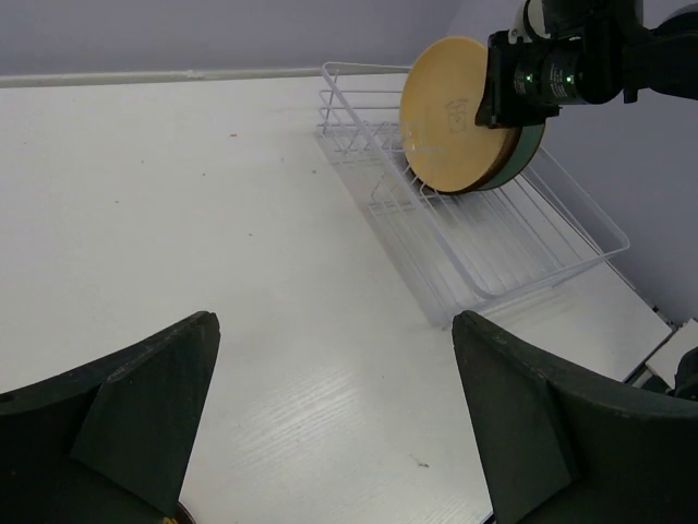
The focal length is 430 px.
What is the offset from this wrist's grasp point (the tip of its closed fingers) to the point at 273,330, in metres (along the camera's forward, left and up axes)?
(0.301, 0.077, -0.049)

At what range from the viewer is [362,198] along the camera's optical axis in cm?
62.3

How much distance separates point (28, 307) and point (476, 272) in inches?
20.53

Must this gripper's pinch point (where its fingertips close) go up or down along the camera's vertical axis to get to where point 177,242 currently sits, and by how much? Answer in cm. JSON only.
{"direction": "up", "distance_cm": 4.4}

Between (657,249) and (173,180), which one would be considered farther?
(657,249)

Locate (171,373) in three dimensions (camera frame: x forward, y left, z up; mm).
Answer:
(112, 48, -28)

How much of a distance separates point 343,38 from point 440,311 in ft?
1.862

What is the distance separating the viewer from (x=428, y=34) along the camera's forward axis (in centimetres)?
91.5

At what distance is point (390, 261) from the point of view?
0.568m

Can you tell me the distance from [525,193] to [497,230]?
147 mm

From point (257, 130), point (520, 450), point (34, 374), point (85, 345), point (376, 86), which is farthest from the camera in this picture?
point (376, 86)

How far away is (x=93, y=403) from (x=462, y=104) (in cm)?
59.8

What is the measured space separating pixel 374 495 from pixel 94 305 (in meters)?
0.317

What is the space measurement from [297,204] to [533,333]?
0.366m

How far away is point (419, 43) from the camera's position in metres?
0.922

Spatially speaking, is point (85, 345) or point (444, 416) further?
point (444, 416)

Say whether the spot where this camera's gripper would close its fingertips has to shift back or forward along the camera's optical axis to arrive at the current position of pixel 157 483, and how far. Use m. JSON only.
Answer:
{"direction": "back", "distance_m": 0.046}

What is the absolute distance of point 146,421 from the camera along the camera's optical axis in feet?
0.323

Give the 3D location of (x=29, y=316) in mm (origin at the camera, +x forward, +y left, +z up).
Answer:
(377, 288, -43)

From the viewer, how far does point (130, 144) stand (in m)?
0.533

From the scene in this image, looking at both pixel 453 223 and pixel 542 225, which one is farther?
pixel 542 225

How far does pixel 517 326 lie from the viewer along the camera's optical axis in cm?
57.8

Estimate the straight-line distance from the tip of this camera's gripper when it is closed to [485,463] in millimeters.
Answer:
66

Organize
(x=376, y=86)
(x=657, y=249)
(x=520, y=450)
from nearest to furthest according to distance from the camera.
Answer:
(x=520, y=450)
(x=657, y=249)
(x=376, y=86)

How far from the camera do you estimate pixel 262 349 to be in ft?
1.422

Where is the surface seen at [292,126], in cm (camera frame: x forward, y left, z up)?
(66.7, 9.3, 22.3)

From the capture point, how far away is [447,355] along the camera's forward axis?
0.510 metres
